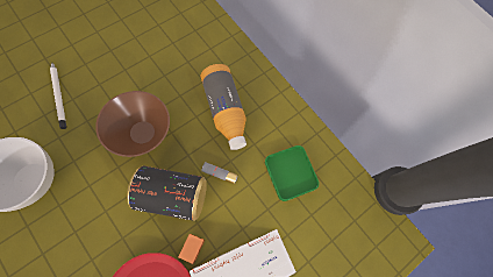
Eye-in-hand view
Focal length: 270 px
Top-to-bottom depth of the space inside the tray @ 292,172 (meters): 0.01 metres
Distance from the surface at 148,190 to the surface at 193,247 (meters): 0.12 metres
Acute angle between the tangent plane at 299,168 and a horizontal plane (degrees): 0 deg
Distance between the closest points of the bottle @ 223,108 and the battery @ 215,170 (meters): 0.04 metres
